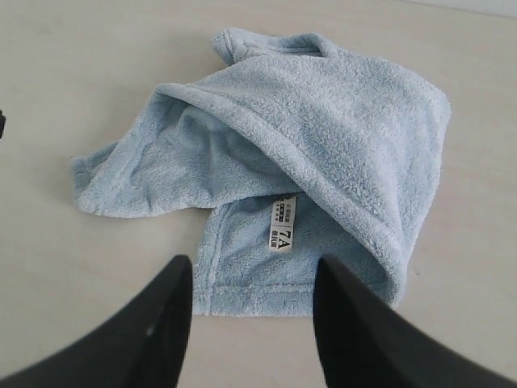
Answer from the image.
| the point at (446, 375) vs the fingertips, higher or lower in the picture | lower |
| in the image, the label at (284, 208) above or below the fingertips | above |
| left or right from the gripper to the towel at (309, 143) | right |
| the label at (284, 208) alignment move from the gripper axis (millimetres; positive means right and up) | +28, -81 |
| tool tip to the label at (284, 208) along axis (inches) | 9.0 |
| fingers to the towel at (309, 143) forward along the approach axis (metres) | 0.227 |
